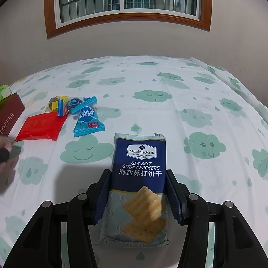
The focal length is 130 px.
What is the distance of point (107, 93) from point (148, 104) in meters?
0.089

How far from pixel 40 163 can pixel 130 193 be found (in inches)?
5.12

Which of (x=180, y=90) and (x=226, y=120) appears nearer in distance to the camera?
(x=226, y=120)

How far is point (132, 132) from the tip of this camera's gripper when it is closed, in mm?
60

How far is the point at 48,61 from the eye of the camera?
99.0 centimetres

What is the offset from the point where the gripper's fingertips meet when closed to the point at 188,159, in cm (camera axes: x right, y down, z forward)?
(6.0, -1.2, 1.0)

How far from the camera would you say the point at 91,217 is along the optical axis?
6.0 centimetres

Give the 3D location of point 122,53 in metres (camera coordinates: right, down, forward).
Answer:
(-0.106, -0.721, 0.978)

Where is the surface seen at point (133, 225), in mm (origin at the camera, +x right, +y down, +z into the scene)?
(-1, 70, 79)

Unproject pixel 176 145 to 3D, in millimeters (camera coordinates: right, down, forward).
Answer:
(54, 13, 152)

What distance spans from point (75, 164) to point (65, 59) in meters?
1.338

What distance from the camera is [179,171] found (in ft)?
0.420

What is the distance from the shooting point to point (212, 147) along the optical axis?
0.483 feet

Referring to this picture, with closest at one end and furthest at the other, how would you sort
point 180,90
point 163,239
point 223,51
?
1. point 163,239
2. point 180,90
3. point 223,51

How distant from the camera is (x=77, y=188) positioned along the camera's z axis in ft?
0.380

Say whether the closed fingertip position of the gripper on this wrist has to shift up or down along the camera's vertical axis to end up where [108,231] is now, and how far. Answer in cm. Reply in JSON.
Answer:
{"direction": "down", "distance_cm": 3.3}

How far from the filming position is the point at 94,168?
0.133 meters

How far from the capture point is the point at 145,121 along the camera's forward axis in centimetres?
18.1

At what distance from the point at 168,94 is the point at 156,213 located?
209 millimetres

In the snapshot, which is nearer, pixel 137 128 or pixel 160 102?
pixel 137 128

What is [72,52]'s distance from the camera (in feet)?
3.104

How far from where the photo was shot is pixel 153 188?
0.101 m

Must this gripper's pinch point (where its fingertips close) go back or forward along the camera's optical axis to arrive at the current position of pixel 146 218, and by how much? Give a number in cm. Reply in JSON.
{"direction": "back", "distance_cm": 4.5}

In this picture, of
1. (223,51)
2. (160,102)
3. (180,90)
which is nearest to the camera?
(160,102)

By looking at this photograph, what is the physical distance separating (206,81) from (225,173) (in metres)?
0.276

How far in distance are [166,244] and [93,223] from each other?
0.200 feet

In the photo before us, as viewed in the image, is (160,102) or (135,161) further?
(160,102)
